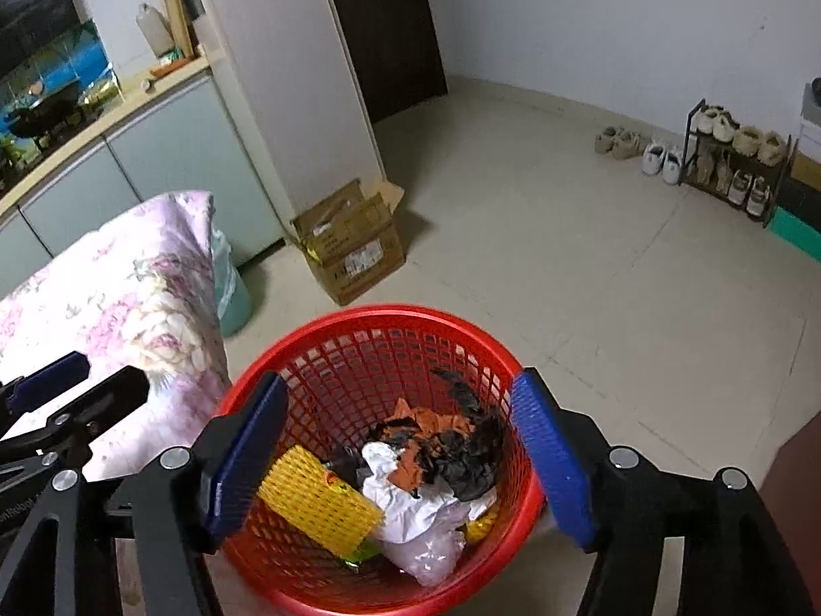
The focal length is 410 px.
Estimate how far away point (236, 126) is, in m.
1.158
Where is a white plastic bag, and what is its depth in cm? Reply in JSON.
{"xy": [416, 505], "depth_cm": 24.3}
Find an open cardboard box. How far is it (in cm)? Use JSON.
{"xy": [350, 239], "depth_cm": 113.8}
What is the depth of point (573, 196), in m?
1.352
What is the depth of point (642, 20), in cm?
117.7
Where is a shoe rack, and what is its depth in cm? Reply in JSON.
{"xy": [730, 157], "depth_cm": 104.6}
